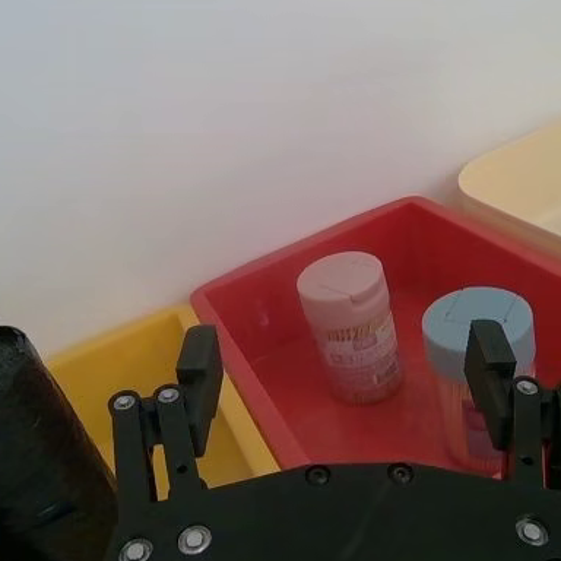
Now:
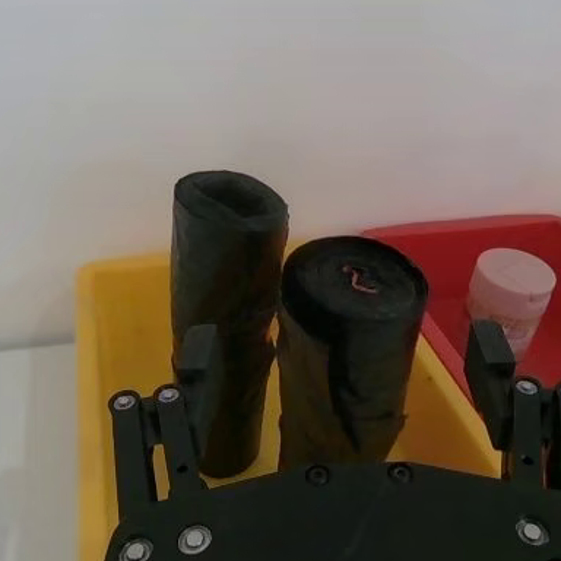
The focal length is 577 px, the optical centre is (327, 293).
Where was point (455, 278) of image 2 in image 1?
hidden
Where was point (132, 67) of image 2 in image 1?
out of view
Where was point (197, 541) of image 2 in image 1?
on the gripper
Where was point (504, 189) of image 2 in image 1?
[327, 193]
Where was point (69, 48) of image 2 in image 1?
out of view
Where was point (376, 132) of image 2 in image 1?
[141, 189]
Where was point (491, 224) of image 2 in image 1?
[329, 233]
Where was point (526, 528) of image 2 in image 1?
on the gripper
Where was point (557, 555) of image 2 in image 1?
on the gripper
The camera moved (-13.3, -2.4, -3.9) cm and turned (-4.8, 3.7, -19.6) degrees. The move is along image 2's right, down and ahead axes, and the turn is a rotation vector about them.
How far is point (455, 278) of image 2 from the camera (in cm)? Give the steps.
Match in image 1: hidden, so can't triangulate
Depth by eye ≈ 45.9 cm
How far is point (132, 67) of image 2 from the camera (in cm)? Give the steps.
Match in image 1: out of view, so can't triangulate
Depth by eye ≈ 29.4 cm
